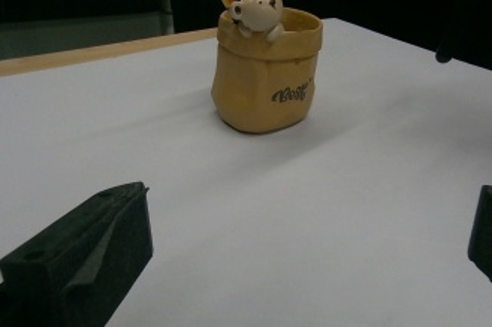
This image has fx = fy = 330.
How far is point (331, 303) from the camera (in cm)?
15.4
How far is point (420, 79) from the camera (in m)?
0.389
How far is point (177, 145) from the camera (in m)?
0.237
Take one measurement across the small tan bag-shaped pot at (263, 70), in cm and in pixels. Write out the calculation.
True size ≈ 7.5 cm
Edge pixels: (217, 62), (315, 71)
Apparent size = √((315 − 217)² + (71 − 62)²) = 98 px
